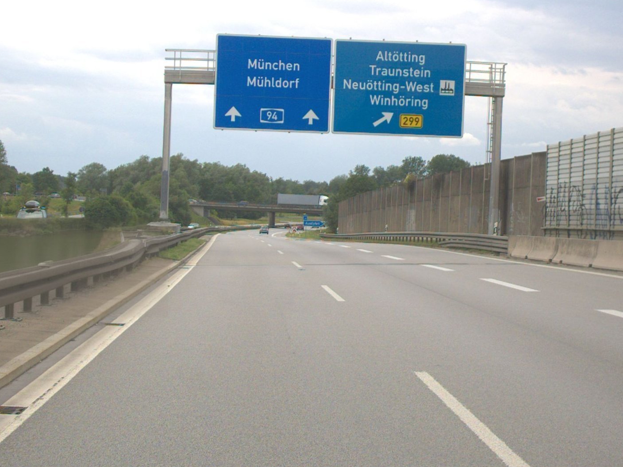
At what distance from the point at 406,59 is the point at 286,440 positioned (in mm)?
59164

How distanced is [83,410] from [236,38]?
188 feet

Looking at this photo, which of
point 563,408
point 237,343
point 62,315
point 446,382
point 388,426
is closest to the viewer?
point 388,426

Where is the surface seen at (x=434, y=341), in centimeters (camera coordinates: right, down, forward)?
(151, 131, 1859)

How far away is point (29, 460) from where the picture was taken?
30.8 feet

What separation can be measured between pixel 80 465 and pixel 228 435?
1.58 meters

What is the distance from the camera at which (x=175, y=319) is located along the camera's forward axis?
2191 cm

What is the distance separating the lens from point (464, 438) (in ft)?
34.7

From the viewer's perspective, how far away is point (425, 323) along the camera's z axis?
21.8m

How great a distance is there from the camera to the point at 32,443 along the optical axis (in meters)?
10.0

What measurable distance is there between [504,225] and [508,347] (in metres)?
51.5

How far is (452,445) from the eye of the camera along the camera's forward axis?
10243 millimetres

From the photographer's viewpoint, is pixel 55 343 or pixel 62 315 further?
pixel 62 315

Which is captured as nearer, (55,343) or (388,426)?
(388,426)

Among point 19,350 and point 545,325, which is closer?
point 19,350

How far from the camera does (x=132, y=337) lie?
18.8 metres

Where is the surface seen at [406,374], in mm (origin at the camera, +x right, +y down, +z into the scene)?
(919, 1357, 14702)

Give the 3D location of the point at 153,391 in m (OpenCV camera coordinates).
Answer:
(-1.38, 1.37, 13.21)

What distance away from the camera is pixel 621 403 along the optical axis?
12.6 meters

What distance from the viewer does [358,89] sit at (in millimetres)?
68541

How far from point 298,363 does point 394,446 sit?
535 centimetres

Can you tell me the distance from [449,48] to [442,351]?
52509 millimetres

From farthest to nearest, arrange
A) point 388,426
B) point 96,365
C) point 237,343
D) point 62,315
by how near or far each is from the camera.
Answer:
point 62,315 → point 237,343 → point 96,365 → point 388,426
